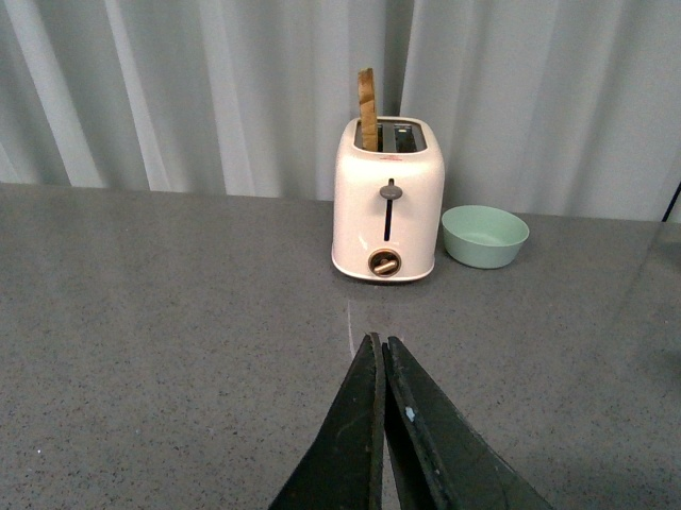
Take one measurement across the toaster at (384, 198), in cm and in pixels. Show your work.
True span ~ 12.4 cm
Edge pixels: (334, 196), (440, 201)
Span in pixels = sqrt((440 - 334)**2 + (201 - 196)**2) = 106 px
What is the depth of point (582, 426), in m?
0.372
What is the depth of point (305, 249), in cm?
62.5
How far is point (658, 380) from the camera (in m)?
0.418
